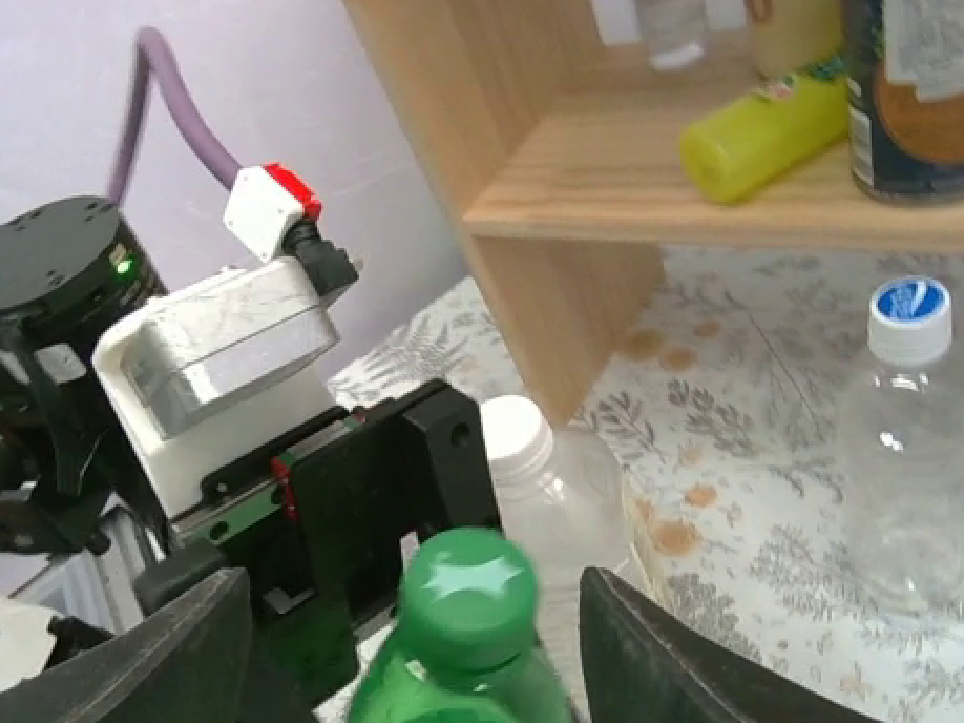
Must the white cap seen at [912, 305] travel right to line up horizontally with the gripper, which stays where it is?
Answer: no
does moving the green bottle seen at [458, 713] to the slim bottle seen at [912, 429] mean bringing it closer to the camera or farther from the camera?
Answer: farther
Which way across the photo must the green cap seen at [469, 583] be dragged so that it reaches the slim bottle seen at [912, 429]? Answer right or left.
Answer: right
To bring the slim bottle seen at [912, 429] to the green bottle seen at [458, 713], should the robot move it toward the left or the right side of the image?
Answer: left
